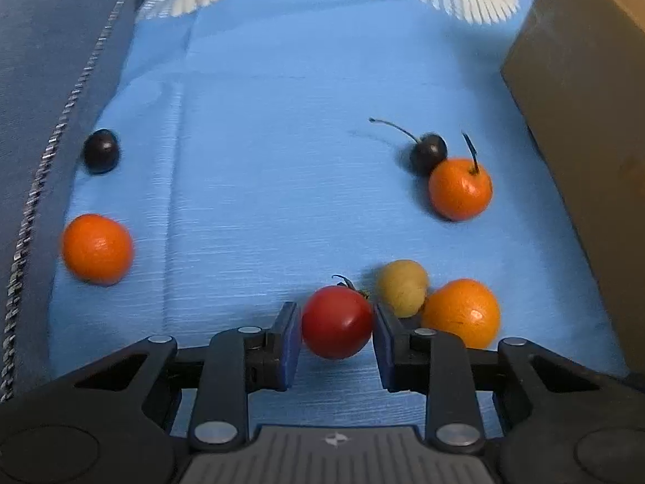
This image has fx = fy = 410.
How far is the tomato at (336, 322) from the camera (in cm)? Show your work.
Physical span ≈ 2.8 cm
Edge pixels: (335, 360), (338, 285)
Span in the image = √((338 − 335)² + (360 − 285)²) = 75 px
Depth = focal length × physical span ÷ span in the image = 410 × 2.8 ÷ 75 = 15.3 cm
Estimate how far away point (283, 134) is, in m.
0.26
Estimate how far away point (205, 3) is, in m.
0.35
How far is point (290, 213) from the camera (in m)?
0.23
